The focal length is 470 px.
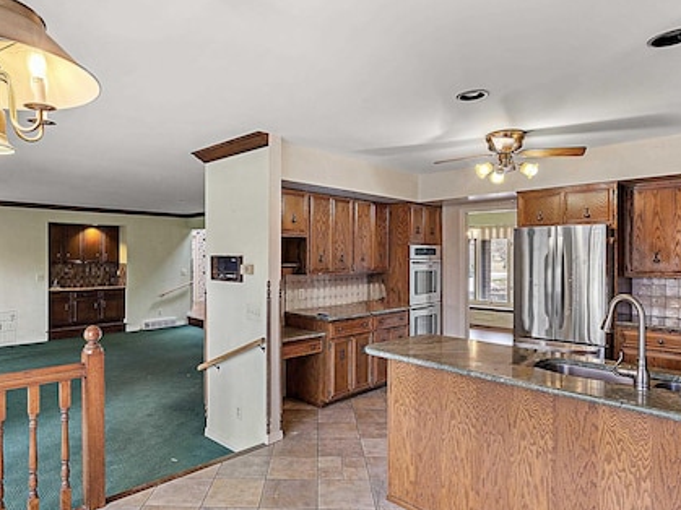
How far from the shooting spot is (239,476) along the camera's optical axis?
3.11 m

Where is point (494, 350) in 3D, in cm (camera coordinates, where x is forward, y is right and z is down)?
(292, 92, 58)

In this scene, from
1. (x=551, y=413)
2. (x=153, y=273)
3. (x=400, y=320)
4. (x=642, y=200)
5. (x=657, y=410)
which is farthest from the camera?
(x=153, y=273)

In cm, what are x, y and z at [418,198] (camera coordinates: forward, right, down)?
(581, 92, -68)

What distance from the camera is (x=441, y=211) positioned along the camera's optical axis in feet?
20.6

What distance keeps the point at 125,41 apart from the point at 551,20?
74.2 inches

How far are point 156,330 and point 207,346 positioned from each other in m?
6.15

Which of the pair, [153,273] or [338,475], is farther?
[153,273]

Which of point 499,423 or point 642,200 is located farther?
point 642,200

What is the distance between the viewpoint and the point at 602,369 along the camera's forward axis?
266cm

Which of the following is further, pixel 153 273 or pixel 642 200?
pixel 153 273

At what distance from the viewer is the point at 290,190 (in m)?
4.52

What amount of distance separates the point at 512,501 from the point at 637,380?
2.73 ft

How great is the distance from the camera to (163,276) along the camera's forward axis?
10.2m

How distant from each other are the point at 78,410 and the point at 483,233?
6.79 m

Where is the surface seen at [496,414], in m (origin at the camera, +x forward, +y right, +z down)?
(2.48, 0.79, 0.82)

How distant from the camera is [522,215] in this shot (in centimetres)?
503

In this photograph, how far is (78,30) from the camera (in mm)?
2002

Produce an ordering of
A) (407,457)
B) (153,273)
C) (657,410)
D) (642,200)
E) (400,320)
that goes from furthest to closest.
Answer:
(153,273) > (400,320) > (642,200) > (407,457) > (657,410)

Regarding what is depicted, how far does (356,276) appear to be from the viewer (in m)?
5.95

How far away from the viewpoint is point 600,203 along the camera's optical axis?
458cm

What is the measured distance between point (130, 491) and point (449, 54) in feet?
10.0

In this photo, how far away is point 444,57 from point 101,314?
894cm
